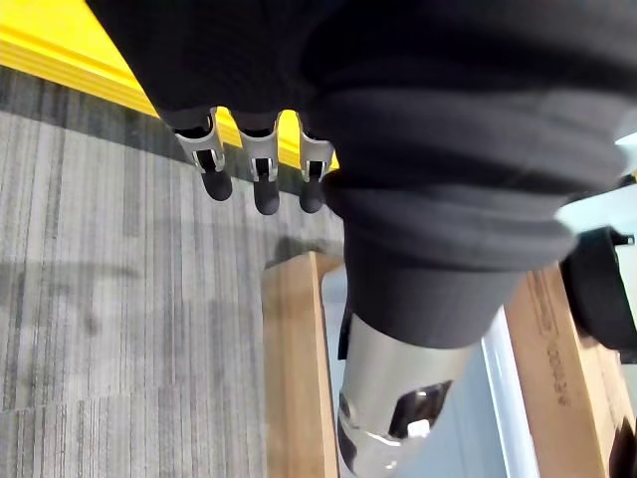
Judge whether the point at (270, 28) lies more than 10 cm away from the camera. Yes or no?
no
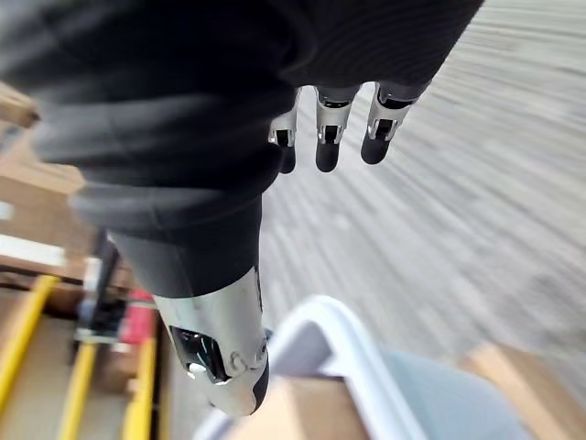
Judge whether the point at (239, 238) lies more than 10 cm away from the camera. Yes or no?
no
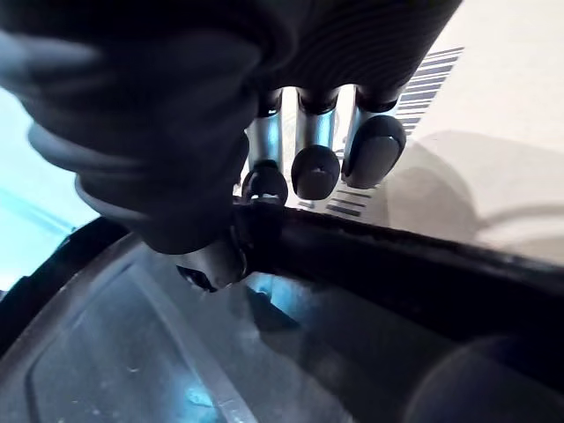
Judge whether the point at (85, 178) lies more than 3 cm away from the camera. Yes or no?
yes
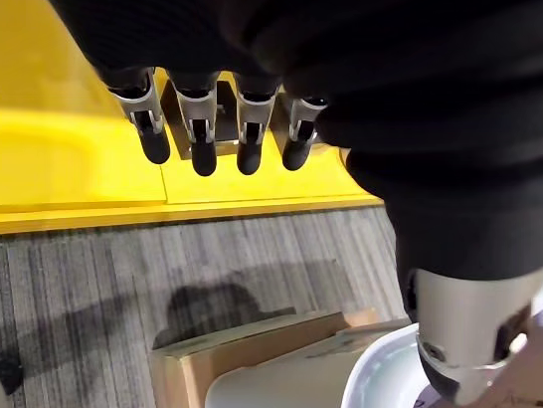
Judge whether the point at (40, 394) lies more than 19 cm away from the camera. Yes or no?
yes
